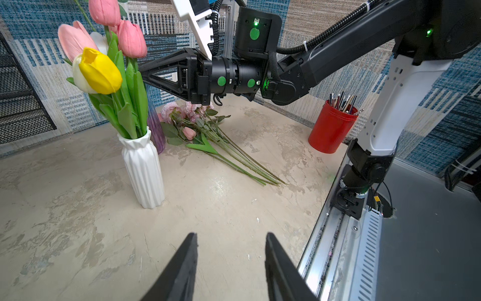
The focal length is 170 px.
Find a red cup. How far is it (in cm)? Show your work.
Pixel: (334, 122)
Endpoints: (321, 151), (340, 111)
Apparent size = sqrt((340 - 321)^2 + (151 - 111)^2) = 44 px
Physical size ≈ 15.0 cm
Distance = focal length * physical size / apparent size = 170 * 15.0 / 44 = 58.0 cm
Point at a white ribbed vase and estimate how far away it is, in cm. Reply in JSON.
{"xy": [139, 152], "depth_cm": 29.8}
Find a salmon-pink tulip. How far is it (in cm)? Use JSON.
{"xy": [132, 45], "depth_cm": 23.2}
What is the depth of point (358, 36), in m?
0.27
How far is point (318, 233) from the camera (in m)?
0.39
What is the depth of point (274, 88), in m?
0.30
